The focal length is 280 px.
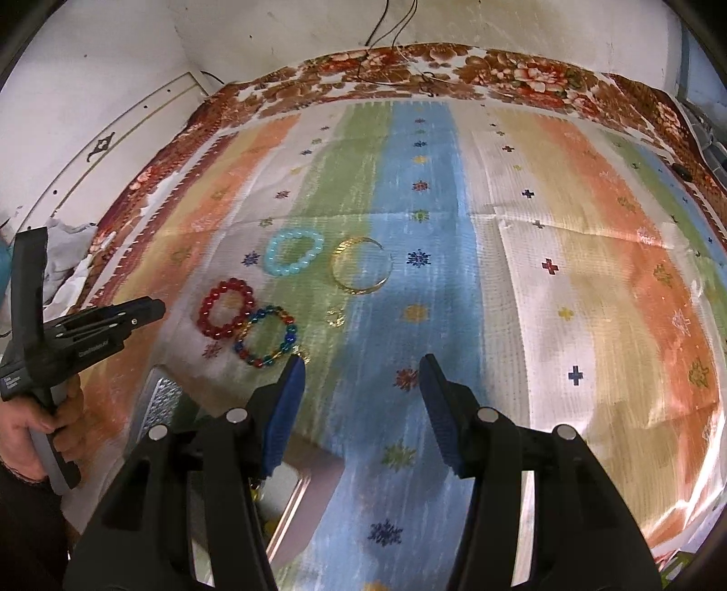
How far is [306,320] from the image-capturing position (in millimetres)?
251

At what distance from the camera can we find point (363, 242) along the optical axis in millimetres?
289

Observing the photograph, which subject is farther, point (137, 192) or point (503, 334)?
point (137, 192)

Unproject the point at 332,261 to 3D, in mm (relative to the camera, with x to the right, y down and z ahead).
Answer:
(-32, -34, 283)

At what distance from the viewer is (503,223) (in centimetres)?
27.1

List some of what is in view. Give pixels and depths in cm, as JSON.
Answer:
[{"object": "metal tray", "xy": [158, 405], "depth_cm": 16.3}]

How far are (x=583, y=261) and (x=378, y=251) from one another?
0.228 metres

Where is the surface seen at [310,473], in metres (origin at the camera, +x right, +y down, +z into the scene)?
(-0.026, 0.089, 0.116)

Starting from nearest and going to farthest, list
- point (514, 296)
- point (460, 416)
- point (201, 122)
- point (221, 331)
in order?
1. point (460, 416)
2. point (514, 296)
3. point (221, 331)
4. point (201, 122)

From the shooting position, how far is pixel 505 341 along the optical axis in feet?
0.650

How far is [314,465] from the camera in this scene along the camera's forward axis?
12.9 centimetres

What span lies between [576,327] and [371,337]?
0.605 ft

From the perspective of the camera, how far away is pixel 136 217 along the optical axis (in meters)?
0.469

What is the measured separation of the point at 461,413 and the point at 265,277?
25.8 cm

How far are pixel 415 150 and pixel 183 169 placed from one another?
0.579 m

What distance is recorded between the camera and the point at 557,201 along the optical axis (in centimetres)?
28.0

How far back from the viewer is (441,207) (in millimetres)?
298

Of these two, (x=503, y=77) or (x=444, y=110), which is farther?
(x=503, y=77)
